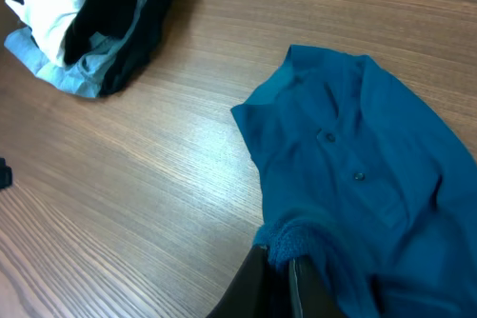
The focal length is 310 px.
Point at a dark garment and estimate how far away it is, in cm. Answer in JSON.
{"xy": [132, 59], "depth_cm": 51.4}
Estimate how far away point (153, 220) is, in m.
0.411
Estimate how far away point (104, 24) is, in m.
0.487
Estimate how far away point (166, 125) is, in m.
0.468
